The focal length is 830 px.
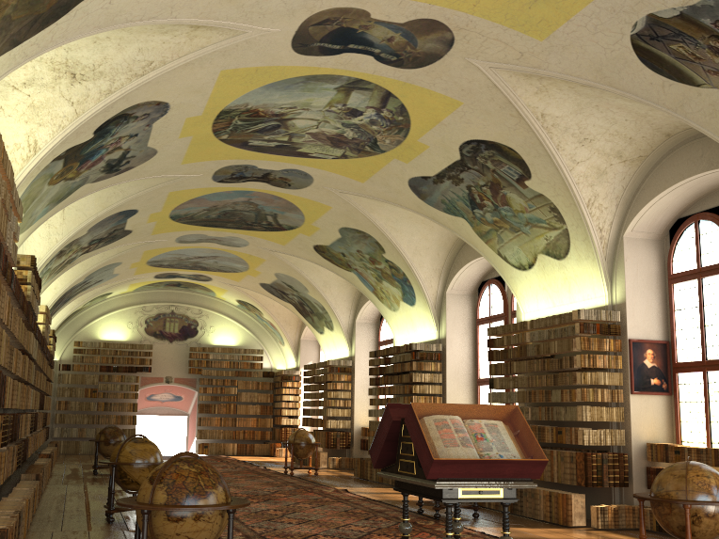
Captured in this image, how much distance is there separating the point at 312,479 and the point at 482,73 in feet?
48.1

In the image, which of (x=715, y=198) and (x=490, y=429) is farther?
(x=715, y=198)

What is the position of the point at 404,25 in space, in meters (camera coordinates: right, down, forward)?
(0.65, -3.58, 12.31)

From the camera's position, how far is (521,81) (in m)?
13.4

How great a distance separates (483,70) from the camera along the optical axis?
43.6 feet

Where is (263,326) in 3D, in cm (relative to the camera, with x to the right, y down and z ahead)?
(-454, 272, 3943)

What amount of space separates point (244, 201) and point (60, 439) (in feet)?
62.3

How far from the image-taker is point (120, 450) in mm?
13916

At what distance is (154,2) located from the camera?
9.92 metres

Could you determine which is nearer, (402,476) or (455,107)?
(402,476)

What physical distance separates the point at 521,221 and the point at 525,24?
5.99 meters

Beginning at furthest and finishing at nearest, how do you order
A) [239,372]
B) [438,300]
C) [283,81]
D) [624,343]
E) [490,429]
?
[239,372]
[438,300]
[624,343]
[283,81]
[490,429]

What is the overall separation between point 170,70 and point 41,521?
7.63m

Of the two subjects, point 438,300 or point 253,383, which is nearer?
point 438,300

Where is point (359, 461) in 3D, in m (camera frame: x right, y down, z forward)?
(-0.02, 5.78, 25.11)

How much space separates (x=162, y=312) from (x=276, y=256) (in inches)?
467

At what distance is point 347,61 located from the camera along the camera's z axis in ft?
44.5

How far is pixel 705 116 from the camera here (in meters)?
11.9

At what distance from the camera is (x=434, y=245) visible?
881 inches

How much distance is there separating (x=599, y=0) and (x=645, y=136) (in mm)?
4146

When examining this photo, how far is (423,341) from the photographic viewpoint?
79.2 ft

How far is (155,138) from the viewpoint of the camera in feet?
51.3

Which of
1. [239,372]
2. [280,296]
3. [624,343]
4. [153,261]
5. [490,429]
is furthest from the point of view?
[239,372]
